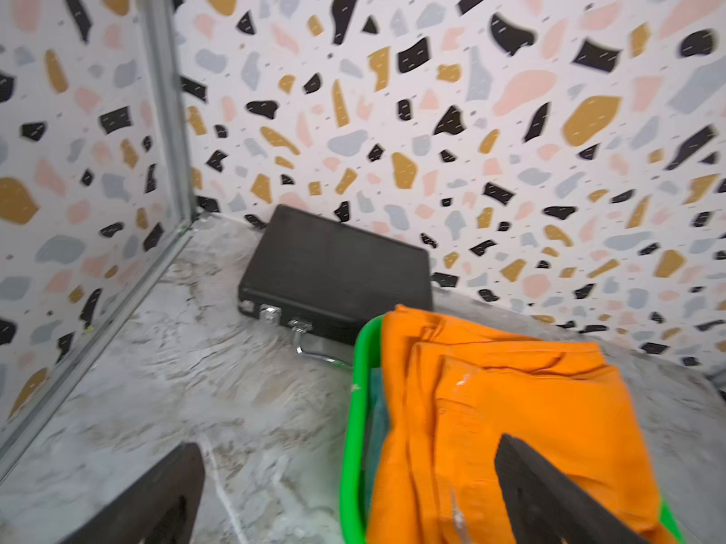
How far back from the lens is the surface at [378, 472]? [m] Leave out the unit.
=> 0.270
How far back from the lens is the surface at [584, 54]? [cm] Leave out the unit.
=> 38.1
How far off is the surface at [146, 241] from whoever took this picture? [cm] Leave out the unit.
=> 49.4
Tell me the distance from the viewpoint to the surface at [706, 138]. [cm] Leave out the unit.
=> 42.6
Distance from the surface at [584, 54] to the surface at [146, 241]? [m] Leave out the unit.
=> 0.665
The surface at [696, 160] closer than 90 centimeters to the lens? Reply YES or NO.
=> YES
